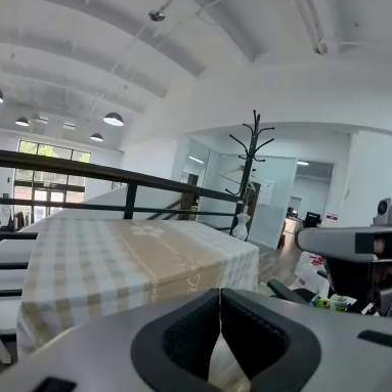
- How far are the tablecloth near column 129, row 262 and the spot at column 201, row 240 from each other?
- 41.5cm.
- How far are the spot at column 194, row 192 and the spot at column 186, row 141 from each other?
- 274.2cm.
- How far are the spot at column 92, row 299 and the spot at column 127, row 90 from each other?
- 468.4cm.
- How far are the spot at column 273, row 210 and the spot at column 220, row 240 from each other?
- 326.1cm.
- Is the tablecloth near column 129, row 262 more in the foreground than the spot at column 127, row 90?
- Yes.
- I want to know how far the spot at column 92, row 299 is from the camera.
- 26.9cm.
